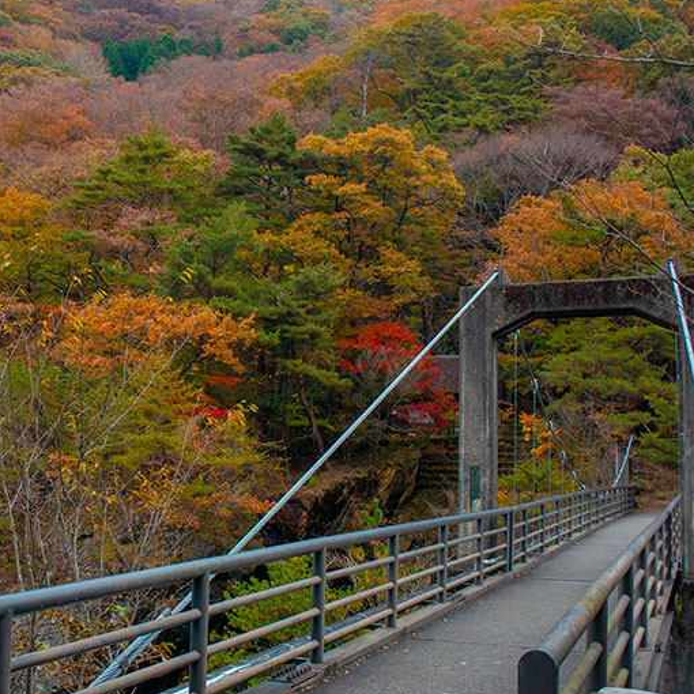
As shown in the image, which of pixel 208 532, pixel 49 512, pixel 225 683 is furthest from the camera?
pixel 208 532

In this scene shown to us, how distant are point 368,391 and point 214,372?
5.66m

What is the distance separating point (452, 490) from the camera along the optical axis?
27.7 meters

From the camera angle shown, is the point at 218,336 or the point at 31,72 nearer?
the point at 218,336

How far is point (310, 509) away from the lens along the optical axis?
2382 cm

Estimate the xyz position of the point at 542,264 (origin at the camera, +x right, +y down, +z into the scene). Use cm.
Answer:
(610, -257, 2625)

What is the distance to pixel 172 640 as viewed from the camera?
14279 millimetres

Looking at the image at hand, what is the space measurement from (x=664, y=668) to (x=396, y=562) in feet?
28.0

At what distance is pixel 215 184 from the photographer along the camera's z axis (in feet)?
103

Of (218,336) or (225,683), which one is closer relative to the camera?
(225,683)

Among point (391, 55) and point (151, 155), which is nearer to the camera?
point (151, 155)

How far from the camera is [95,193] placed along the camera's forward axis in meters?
27.4

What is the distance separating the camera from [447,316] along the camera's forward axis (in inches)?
1408

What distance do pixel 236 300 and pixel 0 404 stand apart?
635 inches

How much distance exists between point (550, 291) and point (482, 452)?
2.69 meters

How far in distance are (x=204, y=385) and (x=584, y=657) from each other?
69.1 ft

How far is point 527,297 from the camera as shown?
12953 mm

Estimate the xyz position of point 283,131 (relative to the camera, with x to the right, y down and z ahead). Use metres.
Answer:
(-2.36, -8.05, 31.33)

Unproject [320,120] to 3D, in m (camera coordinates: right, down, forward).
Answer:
(-1.35, -11.54, 42.79)

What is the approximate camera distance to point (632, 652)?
5.11m

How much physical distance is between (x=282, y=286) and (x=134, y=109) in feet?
79.6

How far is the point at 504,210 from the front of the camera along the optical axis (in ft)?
118

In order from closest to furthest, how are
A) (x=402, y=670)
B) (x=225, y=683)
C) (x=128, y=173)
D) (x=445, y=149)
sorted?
1. (x=225, y=683)
2. (x=402, y=670)
3. (x=128, y=173)
4. (x=445, y=149)
